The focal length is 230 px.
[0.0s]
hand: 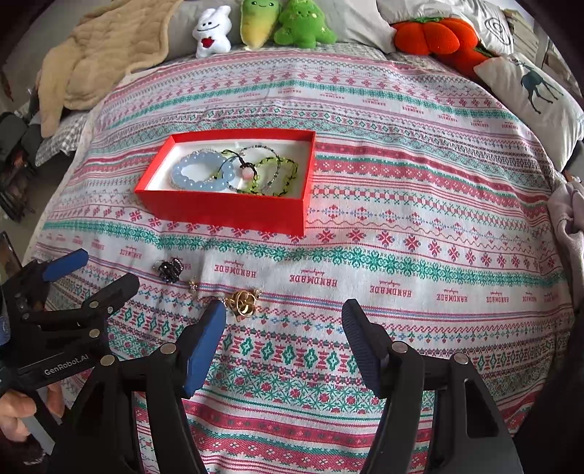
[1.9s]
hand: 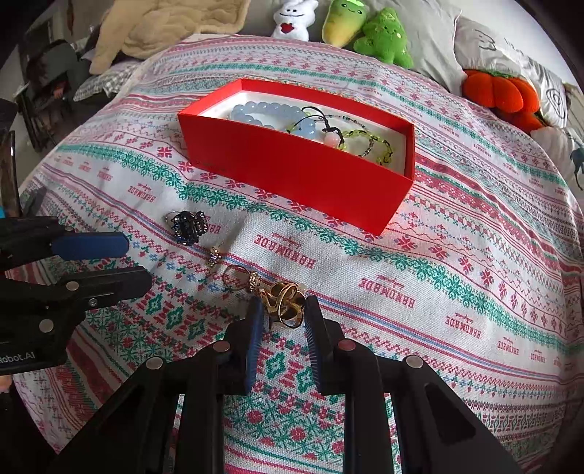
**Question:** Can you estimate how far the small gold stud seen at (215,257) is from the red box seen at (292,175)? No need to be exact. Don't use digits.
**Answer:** Eight centimetres

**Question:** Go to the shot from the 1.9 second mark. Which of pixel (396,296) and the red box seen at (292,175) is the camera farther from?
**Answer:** The red box seen at (292,175)

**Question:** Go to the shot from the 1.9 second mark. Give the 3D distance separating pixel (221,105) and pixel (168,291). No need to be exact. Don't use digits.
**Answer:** Seventeen centimetres

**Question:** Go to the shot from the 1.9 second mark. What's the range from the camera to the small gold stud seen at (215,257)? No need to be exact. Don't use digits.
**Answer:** Fourteen centimetres

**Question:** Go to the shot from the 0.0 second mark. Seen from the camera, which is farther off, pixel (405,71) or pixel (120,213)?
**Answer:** Pixel (405,71)

